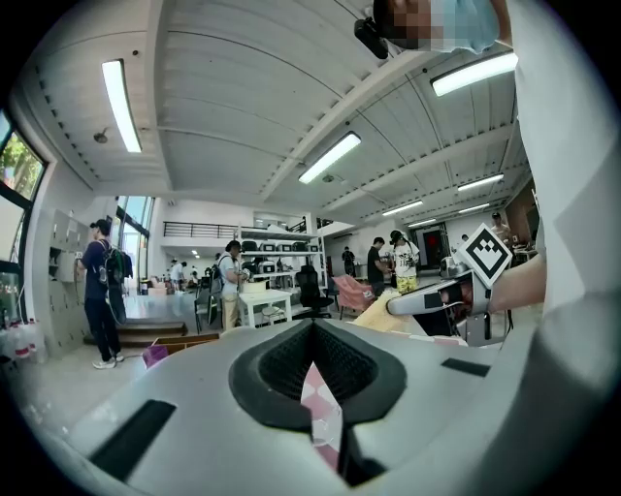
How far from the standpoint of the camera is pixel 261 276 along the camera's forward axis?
2532 millimetres

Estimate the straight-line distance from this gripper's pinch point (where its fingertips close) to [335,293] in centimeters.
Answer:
352.2

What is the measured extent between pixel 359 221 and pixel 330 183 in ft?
7.932

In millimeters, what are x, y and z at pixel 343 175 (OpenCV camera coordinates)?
(648, -1510, 2853)

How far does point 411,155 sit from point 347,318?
3.409m

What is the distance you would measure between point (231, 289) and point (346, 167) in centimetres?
289.9

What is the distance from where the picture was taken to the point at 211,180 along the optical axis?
244.7 cm

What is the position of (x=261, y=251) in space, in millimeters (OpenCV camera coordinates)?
(-945, 70, 2654)

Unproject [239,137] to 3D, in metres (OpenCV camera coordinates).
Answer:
(-1.016, -1.549, 1.632)

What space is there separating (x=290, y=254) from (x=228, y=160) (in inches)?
83.41

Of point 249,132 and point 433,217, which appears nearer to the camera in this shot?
point 249,132

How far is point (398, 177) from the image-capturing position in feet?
8.618

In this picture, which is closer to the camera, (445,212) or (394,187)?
(394,187)

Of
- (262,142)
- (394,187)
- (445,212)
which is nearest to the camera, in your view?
(262,142)

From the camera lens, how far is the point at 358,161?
2.391 m

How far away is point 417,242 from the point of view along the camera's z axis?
215.50 inches

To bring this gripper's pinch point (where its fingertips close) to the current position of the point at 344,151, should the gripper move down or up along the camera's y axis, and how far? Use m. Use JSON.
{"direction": "up", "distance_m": 1.304}

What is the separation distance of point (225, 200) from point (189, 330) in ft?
8.926

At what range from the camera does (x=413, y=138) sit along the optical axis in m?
1.723

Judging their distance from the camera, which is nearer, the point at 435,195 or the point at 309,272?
the point at 309,272

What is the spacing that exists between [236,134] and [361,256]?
5.025m

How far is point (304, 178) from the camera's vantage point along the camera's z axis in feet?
7.417

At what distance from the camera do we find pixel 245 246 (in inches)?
101.58

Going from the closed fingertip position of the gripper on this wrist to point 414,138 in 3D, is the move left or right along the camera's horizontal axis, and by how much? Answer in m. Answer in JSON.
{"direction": "right", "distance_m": 1.626}

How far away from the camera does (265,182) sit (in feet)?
9.332

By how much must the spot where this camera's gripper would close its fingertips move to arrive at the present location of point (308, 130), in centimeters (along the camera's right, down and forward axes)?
(-6.2, -166.3, 157.6)

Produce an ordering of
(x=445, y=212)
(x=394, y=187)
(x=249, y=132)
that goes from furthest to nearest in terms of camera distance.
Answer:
(x=445, y=212) > (x=394, y=187) > (x=249, y=132)
